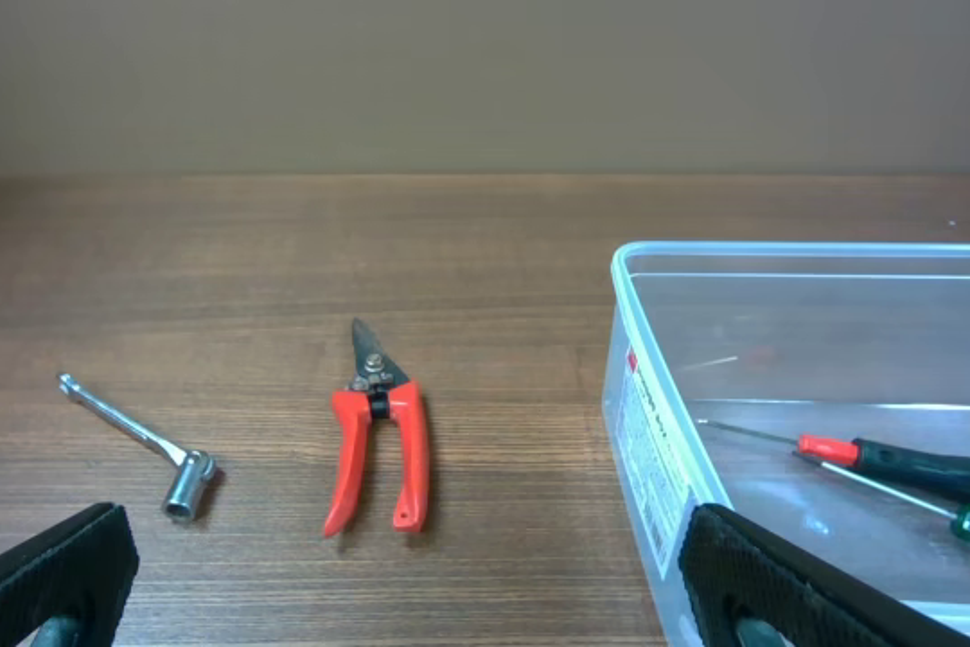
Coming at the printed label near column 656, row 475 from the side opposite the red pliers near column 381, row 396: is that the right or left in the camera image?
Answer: Right
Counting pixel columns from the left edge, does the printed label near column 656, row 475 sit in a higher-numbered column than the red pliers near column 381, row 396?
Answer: Yes
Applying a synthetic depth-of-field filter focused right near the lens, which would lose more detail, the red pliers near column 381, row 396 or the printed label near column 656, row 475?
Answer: The red pliers
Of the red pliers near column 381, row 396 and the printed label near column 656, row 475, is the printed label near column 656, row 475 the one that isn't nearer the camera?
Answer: No
